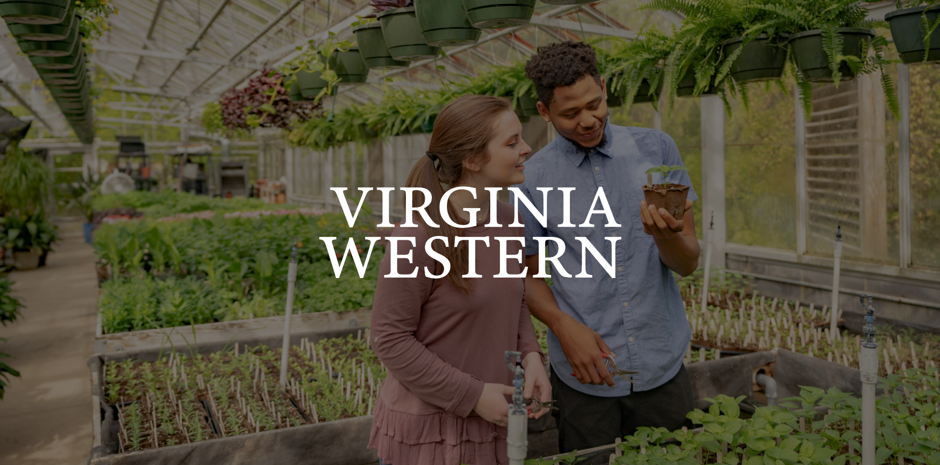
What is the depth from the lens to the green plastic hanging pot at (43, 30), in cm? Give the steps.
Opposite edges: (12, 34), (79, 22)
Real span across the line of sight ~ 23.6 cm
Apparent span = sqrt((79 - 12)**2 + (34 - 22)**2) = 68 px
Focal length ~ 640 px
Distance from the camera = focal length * real span / apparent span = 640 * 23.6 / 68 = 222.1 cm
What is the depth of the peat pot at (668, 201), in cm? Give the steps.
Opposite edges: (642, 188), (689, 188)
Real span across the line of sight ~ 9.3 cm
Apparent span = 689 - 642 = 47 px
Distance from the camera = focal length * real span / apparent span = 640 * 9.3 / 47 = 126.6 cm
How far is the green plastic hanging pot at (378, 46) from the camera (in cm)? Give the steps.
Opposite edges: (358, 25), (391, 69)
Real span across the line of sight ~ 18.7 cm
Apparent span = sqrt((391 - 358)**2 + (69 - 25)**2) = 55 px
Distance from the camera = focal length * real span / apparent span = 640 * 18.7 / 55 = 217.6 cm
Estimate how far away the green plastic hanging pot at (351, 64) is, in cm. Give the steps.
Opposite edges: (329, 68), (366, 68)
Real span across the line of sight ~ 15.6 cm
Apparent span = 366 - 329 = 37 px
Distance from the camera = focal length * real span / apparent span = 640 * 15.6 / 37 = 269.8 cm
